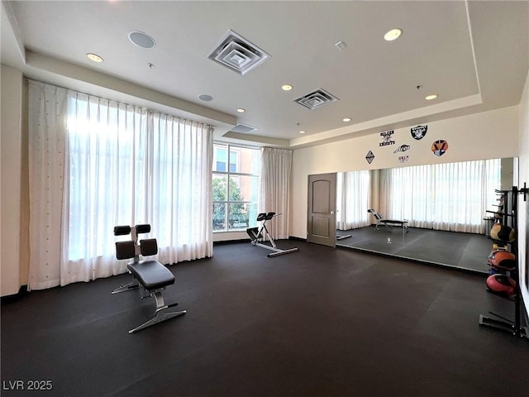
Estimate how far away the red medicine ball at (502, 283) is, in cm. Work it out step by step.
Edges: (486, 285), (515, 285)
Actual size ≈ 37.3 cm
Size in pixels = 515 - 486 = 29 px
Focal length ≈ 210 px
Distance from the camera = focal length · actual size / size in pixels = 210 · 37.3 / 29 = 270.1 cm
